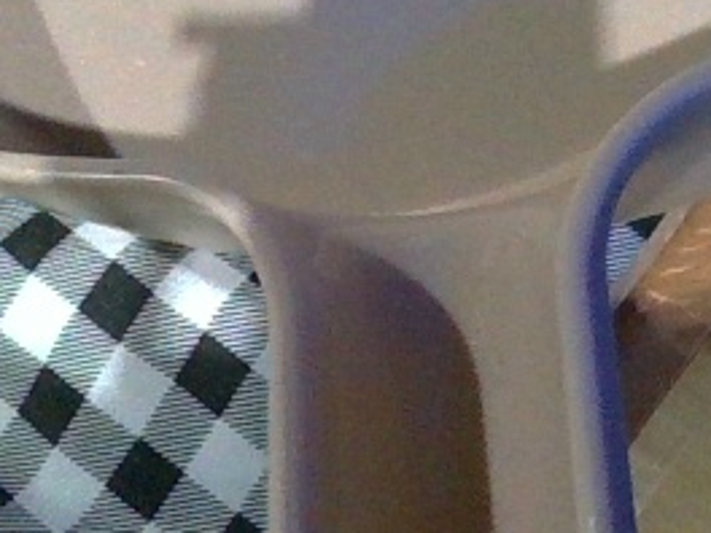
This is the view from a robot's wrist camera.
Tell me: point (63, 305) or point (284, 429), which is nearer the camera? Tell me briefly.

Looks like point (284, 429).

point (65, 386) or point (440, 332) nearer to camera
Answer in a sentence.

Point (440, 332) is nearer the lens.

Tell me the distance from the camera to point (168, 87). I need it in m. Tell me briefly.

About 0.183 metres.

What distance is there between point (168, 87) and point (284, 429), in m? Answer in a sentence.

It comes to 0.108 metres.

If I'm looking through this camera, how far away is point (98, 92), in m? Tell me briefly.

Close to 0.185 metres.

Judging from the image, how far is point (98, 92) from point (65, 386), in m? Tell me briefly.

Roughly 0.050 metres in a straight line.

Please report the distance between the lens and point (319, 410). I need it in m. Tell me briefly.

Around 0.090 metres.

